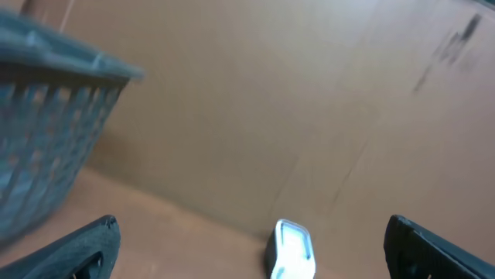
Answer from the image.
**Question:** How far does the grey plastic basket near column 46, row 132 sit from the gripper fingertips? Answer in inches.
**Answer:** Something like 10.4 inches.

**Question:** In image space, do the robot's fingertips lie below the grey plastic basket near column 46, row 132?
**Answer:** Yes.

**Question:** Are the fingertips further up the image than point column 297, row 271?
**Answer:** Yes.

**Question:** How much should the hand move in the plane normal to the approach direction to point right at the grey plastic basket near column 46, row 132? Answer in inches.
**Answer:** It's 8.1 inches to the left and 1.3 inches down.

